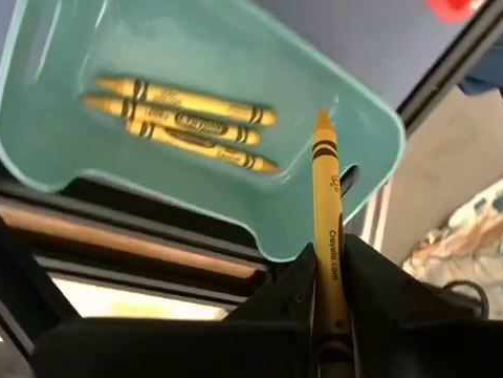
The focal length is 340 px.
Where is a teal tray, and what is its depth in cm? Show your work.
Pixel: (61, 158)
Endpoints: (3, 52), (393, 171)
Apparent size = sqrt((393 - 3)**2 + (171 - 52)**2) = 408 px
Physical size ~ 16.0 cm
Distance = focal length * physical size / apparent size = 340 * 16.0 / 408 = 13.3 cm
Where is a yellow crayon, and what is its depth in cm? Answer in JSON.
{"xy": [327, 225], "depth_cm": 9.6}
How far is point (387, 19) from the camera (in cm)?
17.8
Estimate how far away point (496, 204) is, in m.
1.653
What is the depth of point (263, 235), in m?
0.201
